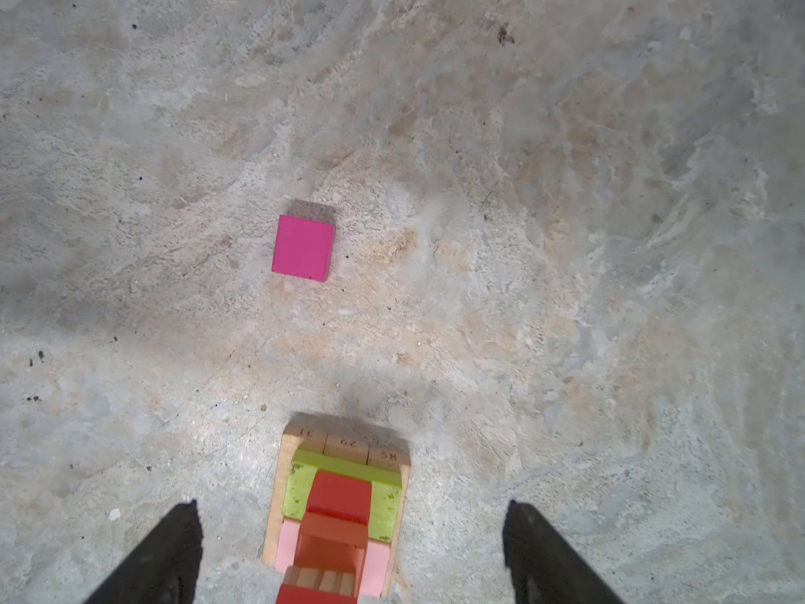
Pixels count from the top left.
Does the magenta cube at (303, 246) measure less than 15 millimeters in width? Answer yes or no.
no
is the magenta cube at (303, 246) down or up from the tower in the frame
up
